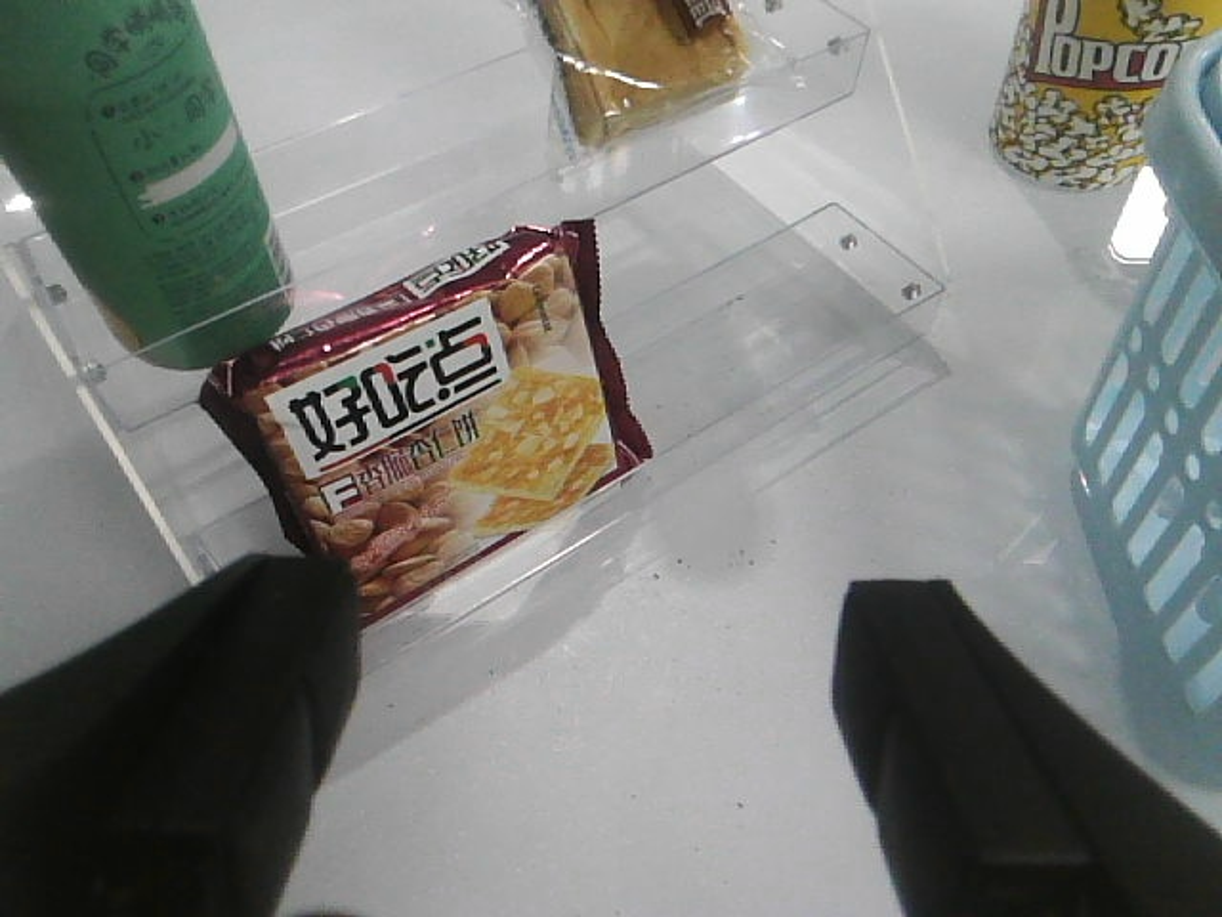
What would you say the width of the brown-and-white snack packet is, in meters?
0.134 metres
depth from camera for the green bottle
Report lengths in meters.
I'd estimate 0.270 metres.
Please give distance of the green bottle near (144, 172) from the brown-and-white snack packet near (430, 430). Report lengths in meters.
They're about 0.119 metres apart.
